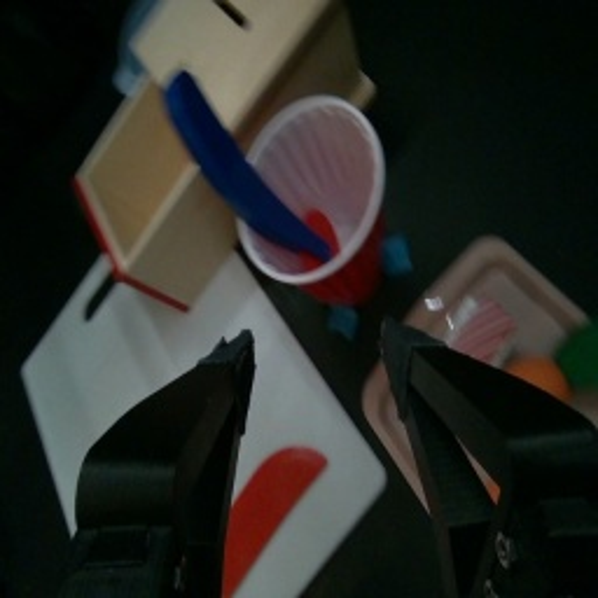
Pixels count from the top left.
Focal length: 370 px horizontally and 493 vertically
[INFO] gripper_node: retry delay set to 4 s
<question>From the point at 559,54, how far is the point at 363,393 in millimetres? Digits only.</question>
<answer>268</answer>
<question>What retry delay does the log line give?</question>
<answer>4 s</answer>
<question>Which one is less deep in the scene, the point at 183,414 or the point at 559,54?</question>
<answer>point at 183,414</answer>
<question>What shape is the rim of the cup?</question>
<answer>The rim of the cup is round.</answer>
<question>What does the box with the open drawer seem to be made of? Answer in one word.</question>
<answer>Wood</answer>
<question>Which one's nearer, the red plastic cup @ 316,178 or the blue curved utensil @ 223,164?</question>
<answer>blue curved utensil</answer>
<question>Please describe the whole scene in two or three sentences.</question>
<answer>Two black gripper fingers reach over a dark surface that holds a white cutting board, a light wooden box with an open drawer, and a red cup with a white inside. A blue curved utensil stands in the cup, and a red object lies on the board. On the right is a pinkish tray holding a few colourful items, including something orange and something green.</answer>
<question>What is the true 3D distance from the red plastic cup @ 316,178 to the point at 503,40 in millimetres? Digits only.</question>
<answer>202</answer>
